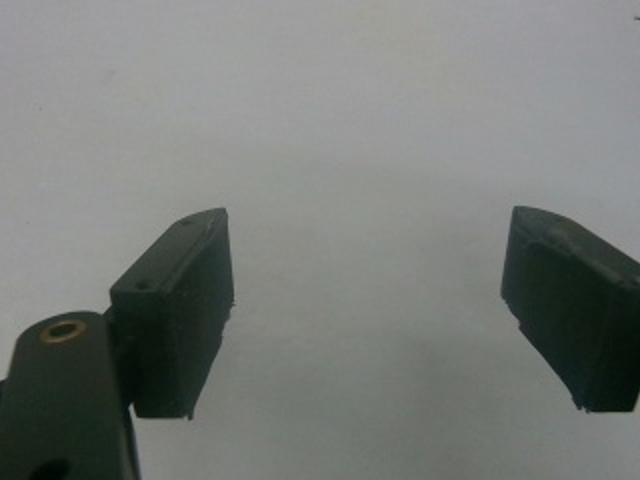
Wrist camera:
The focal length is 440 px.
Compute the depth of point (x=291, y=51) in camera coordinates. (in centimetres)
19.3 centimeters.
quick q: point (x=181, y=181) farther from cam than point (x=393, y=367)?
Yep.
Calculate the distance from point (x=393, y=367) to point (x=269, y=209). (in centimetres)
6.6 centimeters.
